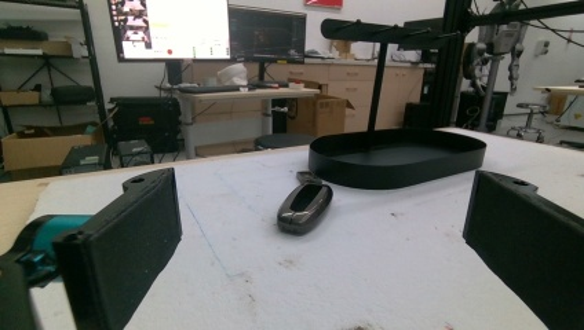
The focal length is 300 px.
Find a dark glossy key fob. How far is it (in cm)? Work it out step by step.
Position in the image: (307, 202)
Opposite edges: (287, 199), (319, 215)
Apparent size = √((319 - 287)² + (215 - 199)²) = 36 px
Real size ≈ 3.3 cm
Distance from the camera = focal length · real size / apparent size = 300 · 3.3 / 36 = 27.5 cm
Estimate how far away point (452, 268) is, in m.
0.214
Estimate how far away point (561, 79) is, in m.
3.754
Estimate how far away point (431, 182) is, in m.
0.377
